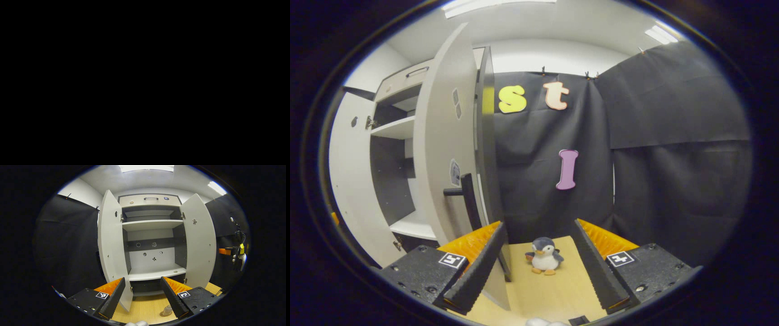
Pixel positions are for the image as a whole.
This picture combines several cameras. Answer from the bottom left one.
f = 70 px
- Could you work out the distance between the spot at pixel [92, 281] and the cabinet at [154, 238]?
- 102 cm.
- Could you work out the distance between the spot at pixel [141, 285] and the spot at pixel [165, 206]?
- 81 cm.
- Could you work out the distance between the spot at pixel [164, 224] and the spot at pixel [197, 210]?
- 31 cm.
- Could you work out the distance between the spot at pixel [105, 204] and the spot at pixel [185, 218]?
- 50 cm.
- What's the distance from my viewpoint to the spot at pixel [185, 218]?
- 41 cm.
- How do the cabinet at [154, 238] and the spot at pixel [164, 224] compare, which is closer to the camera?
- The spot at pixel [164, 224].
